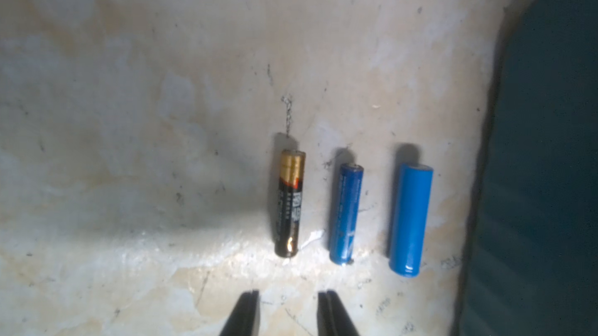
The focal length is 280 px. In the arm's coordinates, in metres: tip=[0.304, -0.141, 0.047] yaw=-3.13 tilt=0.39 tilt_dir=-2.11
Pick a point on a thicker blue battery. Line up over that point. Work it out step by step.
Thicker blue battery: at (409, 222)
Going straight down, the gripper lands at: (284, 262)
Gap right in the picture: about 0.057 m
Gap up in the picture: about 0.013 m
Picture right, in the arm's axes = (cos(yaw), sin(yaw)) = (cos(-3.13), sin(-3.13)) = (-1.000, -0.012)
Picture up, in the arm's axes = (-sin(yaw), cos(yaw)) = (0.012, -1.000)
Move = gap right * picture right + gap up * picture up = 0.057 * (-1.000, -0.012) + 0.013 * (0.012, -1.000) = (-0.057, -0.014) m
Goal = tip + move = (0.304, -0.141) + (-0.057, -0.014) = (0.247, -0.155) m
Length of the move = sqrt((-0.057)^2 + (-0.014)^2) = 0.059 m
Lined up before the move (within 0.02 m)? 0.059 >= 0.02, so no
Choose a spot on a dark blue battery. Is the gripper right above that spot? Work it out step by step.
Dark blue battery: at (351, 172)
Going straight down, the gripper lands at: (284, 262)
Gap right in the picture: about 0.029 m
Gap up in the picture: about 0.036 m
Picture right, in the arm's axes = (cos(yaw), sin(yaw)) = (cos(-3.13), sin(-3.13)) = (-1.000, -0.012)
Picture up, in the arm's axes = (-sin(yaw), cos(yaw)) = (0.012, -1.000)
Move = gap right * picture right + gap up * picture up = 0.029 * (-1.000, -0.012) + 0.036 * (0.012, -1.000) = (-0.029, -0.036) m
Goal = tip + move = (0.304, -0.141) + (-0.029, -0.036) = (0.275, -0.177) m
Length of the move = sqrt((-0.029)^2 + (-0.036)^2) = 0.046 m
Lined up (within 0.02 m)? 0.046 >= 0.02, so no
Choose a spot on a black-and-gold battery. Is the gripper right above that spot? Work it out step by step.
Black-and-gold battery: at (293, 159)
Going straight down, the gripper lands at: (284, 262)
Gap right in the picture: about 0.003 m
Gap up in the picture: about 0.043 m
Picture right, in the arm's axes = (cos(yaw), sin(yaw)) = (cos(-3.13), sin(-3.13)) = (-1.000, -0.012)
Picture up, in the arm's axes = (-sin(yaw), cos(yaw)) = (0.012, -1.000)
Move = gap right * picture right + gap up * picture up = 0.003 * (-1.000, -0.012) + 0.043 * (0.012, -1.000) = (-0.002, -0.043) m
Goal = tip + move = (0.304, -0.141) + (-0.002, -0.043) = (0.302, -0.184) m
Length of the move = sqrt((-0.002)^2 + (-0.043)^2) = 0.043 m
Lined up (within 0.02 m)? 0.043 >= 0.02, so no
